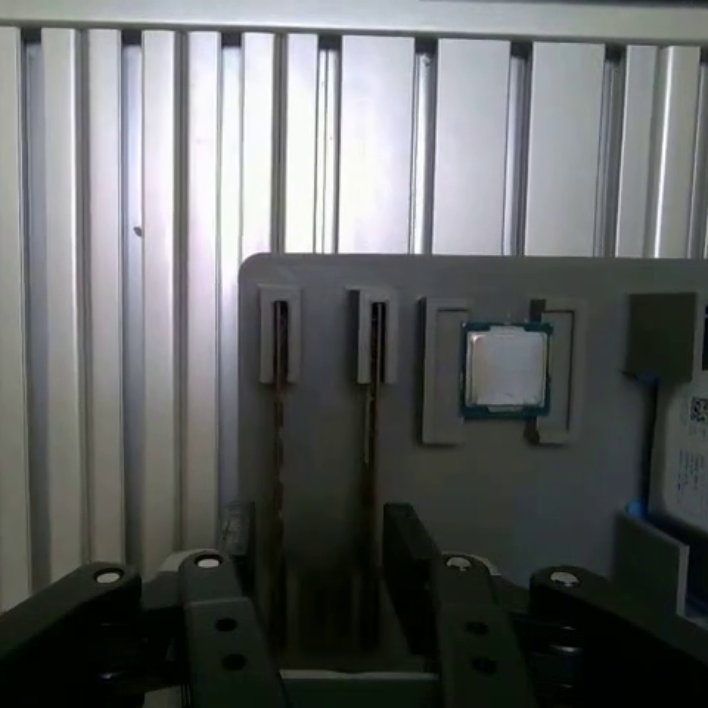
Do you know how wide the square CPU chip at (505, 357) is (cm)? About 3.4 cm
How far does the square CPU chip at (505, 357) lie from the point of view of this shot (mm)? About 227 mm
